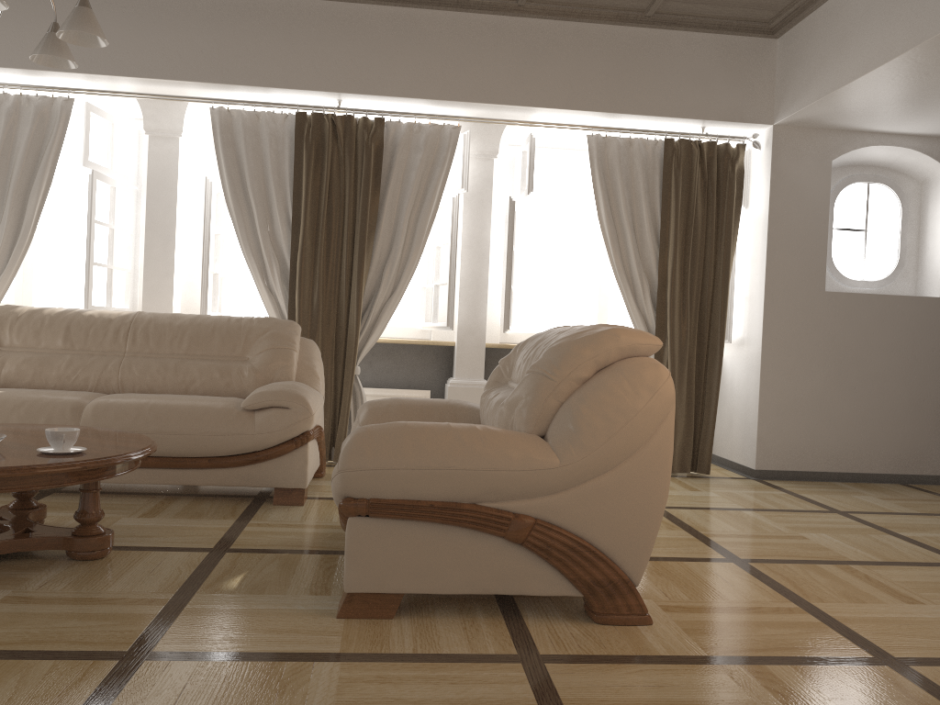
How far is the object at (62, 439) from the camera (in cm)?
268.9
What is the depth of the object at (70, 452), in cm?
269.4
